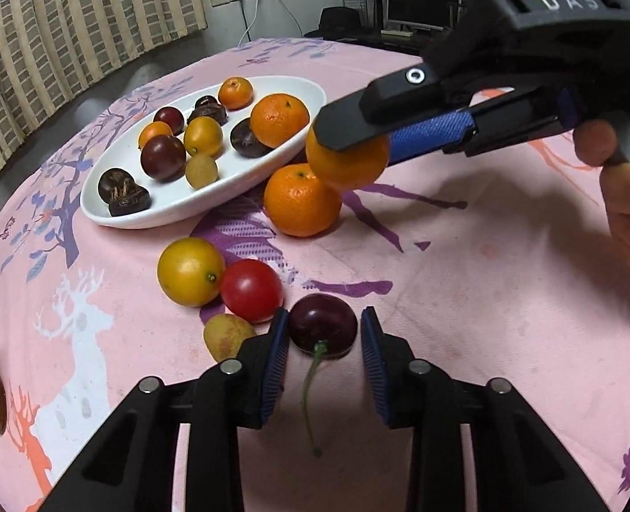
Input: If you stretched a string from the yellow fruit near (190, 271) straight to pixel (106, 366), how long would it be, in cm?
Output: 9.4
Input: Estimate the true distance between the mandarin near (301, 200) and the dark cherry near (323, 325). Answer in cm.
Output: 6.8
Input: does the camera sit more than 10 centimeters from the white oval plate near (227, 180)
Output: Yes
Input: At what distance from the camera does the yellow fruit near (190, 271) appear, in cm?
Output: 12.4
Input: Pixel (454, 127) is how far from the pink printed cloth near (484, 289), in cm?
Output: 8.4
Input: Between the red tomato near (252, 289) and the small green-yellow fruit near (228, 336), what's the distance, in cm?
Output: 2.4
